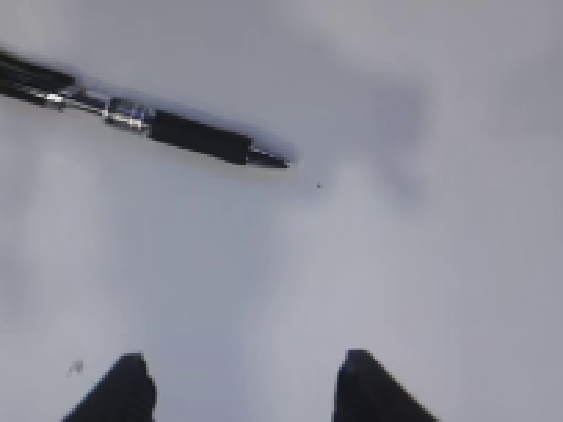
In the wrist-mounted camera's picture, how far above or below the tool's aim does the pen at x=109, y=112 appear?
Up by 19 mm
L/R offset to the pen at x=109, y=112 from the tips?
Left by 47 mm
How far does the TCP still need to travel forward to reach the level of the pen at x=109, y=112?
Roughly 138 mm
